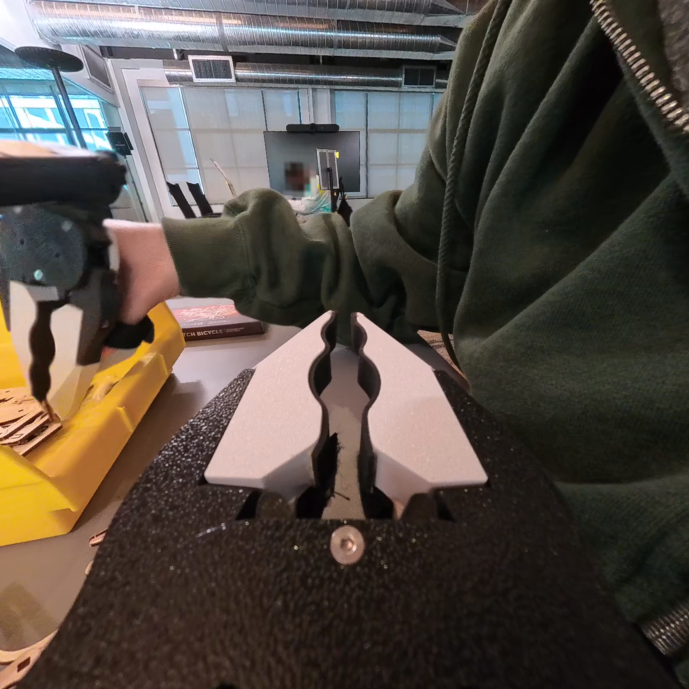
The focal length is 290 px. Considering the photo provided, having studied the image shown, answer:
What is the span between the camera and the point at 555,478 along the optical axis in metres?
0.157

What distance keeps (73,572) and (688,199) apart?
328 millimetres

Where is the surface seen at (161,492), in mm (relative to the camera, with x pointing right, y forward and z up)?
(-39, 61, -31)

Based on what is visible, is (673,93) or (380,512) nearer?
(673,93)

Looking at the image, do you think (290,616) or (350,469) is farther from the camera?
(350,469)

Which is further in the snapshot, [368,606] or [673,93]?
[673,93]

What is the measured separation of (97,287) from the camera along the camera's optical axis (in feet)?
0.599

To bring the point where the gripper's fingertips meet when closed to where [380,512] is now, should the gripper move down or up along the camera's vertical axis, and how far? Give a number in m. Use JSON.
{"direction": "down", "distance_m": 0.119}

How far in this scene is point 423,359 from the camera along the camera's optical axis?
1.118ft

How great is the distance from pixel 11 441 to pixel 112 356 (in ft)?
0.306

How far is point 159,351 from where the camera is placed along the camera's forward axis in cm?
26.9

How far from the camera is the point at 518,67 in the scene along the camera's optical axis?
6.36 inches

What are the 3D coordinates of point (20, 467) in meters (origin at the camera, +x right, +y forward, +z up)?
(-0.155, 0.138, -0.059)

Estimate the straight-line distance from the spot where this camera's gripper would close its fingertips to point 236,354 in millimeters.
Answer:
255

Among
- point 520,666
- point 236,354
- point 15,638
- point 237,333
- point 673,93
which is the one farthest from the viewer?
point 237,333

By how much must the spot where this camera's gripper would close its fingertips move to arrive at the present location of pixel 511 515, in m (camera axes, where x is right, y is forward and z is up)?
(0.033, -0.095, -0.049)

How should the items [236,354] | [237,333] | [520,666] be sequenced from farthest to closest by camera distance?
1. [237,333]
2. [236,354]
3. [520,666]

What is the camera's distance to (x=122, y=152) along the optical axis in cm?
448.9

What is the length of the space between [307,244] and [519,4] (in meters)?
0.201

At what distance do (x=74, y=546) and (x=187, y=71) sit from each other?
6.973m

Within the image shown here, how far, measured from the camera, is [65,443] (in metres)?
0.168

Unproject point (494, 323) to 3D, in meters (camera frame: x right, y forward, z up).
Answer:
(0.107, 0.206, 0.015)

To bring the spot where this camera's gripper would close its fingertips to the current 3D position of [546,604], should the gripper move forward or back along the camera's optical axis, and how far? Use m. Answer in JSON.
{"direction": "back", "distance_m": 0.109}

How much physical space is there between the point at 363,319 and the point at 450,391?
5.0cm

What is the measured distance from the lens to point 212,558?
48 millimetres

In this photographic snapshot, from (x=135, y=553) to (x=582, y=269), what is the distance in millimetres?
193

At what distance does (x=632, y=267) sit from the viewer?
0.125 m
